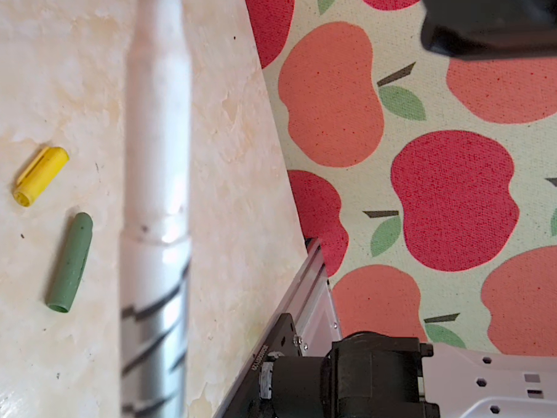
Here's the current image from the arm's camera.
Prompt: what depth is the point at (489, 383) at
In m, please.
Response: I'd say 0.37 meters.

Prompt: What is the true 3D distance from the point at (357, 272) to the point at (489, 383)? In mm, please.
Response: Just about 363 millimeters.

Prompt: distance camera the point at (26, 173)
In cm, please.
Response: Approximately 20 centimeters.

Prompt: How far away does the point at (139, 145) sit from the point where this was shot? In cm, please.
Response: Roughly 5 centimeters.

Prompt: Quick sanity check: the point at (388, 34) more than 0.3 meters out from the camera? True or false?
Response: true

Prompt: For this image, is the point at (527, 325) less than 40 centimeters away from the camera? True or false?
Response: false

